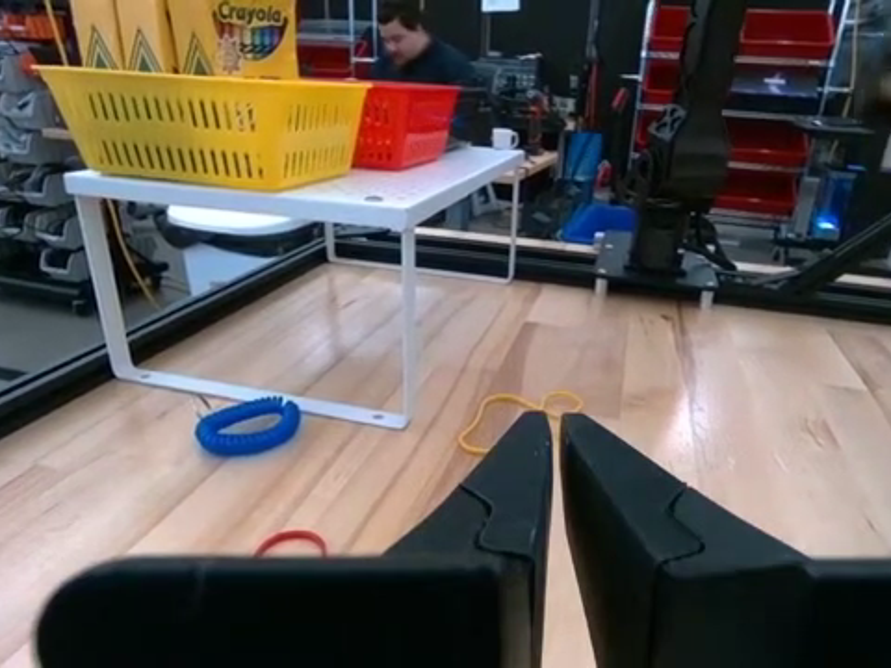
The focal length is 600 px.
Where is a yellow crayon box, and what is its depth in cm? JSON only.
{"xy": [234, 34], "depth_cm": 33.0}
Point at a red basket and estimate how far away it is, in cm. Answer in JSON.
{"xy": [409, 108], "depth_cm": 41.2}
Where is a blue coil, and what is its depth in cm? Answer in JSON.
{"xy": [223, 444], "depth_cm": 33.3}
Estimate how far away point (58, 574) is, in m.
0.251
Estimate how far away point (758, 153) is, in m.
3.586
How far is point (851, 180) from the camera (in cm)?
338.5
